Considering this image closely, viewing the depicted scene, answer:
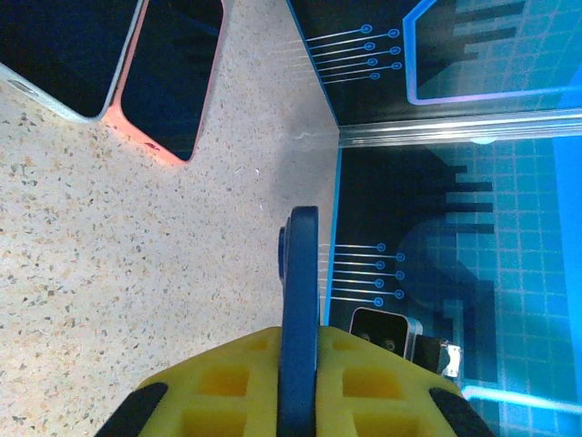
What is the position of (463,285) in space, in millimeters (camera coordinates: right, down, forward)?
(326, 127, 666)

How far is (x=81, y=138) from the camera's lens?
183 mm

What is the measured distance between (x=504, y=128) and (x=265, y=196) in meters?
0.577

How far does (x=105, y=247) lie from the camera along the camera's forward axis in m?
0.197

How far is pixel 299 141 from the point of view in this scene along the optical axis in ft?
1.694

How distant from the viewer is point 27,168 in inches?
6.21

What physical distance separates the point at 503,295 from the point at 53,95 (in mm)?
716

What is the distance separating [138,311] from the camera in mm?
222

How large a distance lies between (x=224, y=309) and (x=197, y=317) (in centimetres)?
4.1

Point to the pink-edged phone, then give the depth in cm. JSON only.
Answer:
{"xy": [168, 82], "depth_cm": 23.0}

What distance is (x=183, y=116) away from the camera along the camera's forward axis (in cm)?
24.6

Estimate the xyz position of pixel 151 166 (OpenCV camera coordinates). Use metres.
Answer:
(-0.091, -0.034, 0.231)

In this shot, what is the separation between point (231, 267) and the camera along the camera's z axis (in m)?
0.332

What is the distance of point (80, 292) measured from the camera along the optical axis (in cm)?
18.3

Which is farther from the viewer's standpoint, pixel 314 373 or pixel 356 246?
pixel 356 246

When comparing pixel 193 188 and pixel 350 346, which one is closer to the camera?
pixel 350 346

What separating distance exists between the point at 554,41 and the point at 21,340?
719 mm

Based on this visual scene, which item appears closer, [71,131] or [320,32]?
[71,131]
